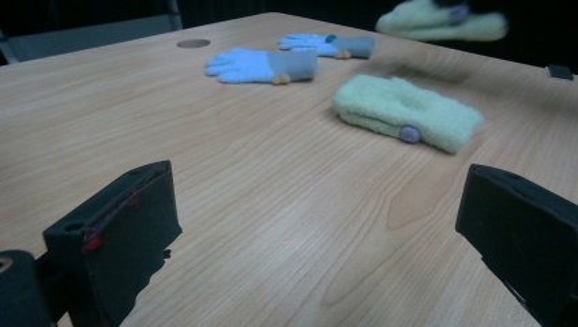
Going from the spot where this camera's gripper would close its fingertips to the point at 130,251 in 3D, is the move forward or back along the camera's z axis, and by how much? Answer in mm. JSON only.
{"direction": "back", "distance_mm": 43}

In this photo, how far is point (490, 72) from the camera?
36.0 cm

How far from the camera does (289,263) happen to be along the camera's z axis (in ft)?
0.48

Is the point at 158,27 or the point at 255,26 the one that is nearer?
the point at 255,26

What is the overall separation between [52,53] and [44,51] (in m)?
0.03

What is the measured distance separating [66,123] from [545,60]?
0.58m

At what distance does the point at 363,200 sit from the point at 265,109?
0.452ft

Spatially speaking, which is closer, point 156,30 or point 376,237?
point 376,237

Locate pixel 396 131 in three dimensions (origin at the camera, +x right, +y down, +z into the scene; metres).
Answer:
(0.085, -0.026, 0.235)

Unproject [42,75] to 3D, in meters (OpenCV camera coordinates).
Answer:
(-0.286, -0.103, 0.341)

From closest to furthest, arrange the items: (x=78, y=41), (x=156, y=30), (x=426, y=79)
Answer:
1. (x=426, y=79)
2. (x=78, y=41)
3. (x=156, y=30)

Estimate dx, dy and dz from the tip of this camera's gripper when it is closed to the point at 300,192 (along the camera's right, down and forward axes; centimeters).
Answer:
(-0.2, 1.1, 7.4)

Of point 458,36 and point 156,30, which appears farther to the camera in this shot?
point 156,30

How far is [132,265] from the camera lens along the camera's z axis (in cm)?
7.2

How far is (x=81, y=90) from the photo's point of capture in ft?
1.01

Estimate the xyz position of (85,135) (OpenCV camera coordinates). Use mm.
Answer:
(-165, -23, 238)

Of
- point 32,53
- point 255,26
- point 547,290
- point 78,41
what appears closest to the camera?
point 547,290

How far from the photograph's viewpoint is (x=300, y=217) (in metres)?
0.17

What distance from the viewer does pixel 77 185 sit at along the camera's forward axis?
190 mm

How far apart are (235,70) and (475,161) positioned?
25.4cm

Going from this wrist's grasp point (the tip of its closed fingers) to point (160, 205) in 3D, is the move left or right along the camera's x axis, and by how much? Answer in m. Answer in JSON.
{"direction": "left", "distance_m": 0.046}

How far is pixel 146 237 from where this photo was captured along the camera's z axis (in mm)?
77

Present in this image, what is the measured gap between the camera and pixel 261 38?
0.47 meters

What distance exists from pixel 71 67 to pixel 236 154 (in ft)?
0.97

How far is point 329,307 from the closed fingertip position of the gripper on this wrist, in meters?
0.06

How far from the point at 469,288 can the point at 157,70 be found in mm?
370

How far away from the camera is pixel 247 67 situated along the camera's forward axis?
339 millimetres
